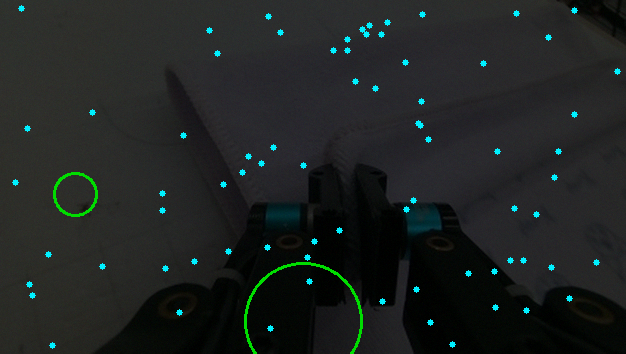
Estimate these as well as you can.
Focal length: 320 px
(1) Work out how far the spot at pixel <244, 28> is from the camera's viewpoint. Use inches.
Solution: 7.8
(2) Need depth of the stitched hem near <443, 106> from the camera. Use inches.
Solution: 7.3
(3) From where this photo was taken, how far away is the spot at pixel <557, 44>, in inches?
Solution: 12.0
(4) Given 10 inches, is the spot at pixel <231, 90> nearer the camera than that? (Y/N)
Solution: Y
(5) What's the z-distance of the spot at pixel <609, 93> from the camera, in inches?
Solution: 10.5
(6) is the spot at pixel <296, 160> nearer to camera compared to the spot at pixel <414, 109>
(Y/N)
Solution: Y
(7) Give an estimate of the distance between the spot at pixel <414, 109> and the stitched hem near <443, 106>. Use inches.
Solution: 0.8
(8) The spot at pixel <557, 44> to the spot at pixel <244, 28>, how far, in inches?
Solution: 11.8
